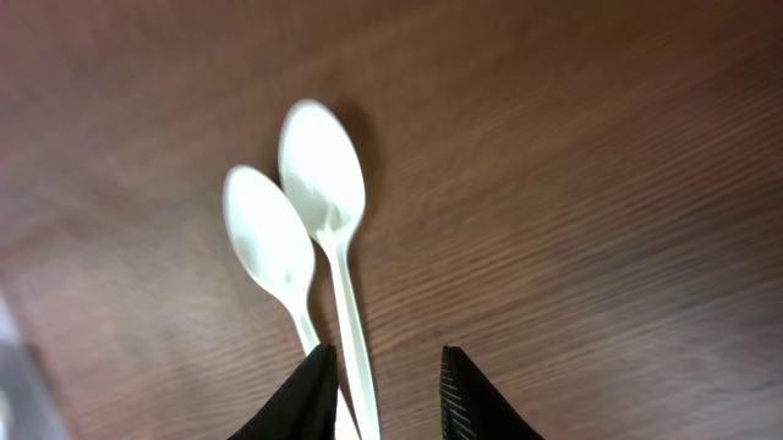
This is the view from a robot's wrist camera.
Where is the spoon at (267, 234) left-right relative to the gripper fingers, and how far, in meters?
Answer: It's 0.06 m to the left.
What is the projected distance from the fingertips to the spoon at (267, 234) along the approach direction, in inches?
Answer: Looks like 4 in.
